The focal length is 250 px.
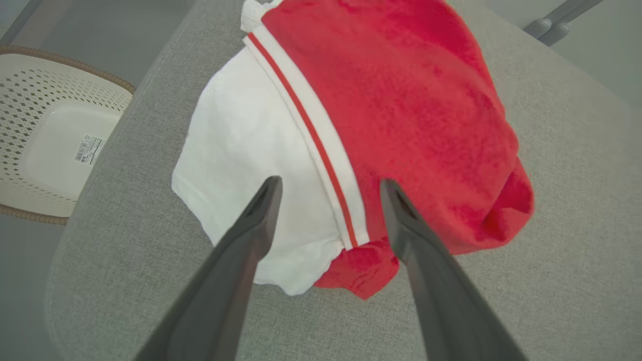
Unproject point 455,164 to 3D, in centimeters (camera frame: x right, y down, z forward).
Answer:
(6.5, -0.4, 11.7)

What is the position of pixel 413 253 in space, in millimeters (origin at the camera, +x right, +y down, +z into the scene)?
(27, 23, 71)

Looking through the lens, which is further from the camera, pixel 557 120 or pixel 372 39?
pixel 557 120

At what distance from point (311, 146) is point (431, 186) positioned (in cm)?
5.9

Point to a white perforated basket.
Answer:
(35, 85)

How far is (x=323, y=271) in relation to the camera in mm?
141

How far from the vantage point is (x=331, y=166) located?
0.11m

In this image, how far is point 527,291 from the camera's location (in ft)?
0.67

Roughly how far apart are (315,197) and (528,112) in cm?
24.9

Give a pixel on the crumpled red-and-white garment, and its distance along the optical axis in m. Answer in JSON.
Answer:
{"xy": [411, 100], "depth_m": 0.116}

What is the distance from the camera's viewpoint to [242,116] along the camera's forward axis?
11.9 centimetres

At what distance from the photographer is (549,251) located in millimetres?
212

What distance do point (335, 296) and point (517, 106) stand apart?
0.25 meters

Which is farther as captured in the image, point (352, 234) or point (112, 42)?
point (112, 42)

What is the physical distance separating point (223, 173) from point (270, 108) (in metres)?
0.05

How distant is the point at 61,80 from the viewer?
37.4 centimetres

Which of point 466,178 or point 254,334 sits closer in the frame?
point 466,178

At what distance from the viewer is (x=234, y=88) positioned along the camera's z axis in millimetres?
121

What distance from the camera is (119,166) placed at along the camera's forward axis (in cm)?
17.3
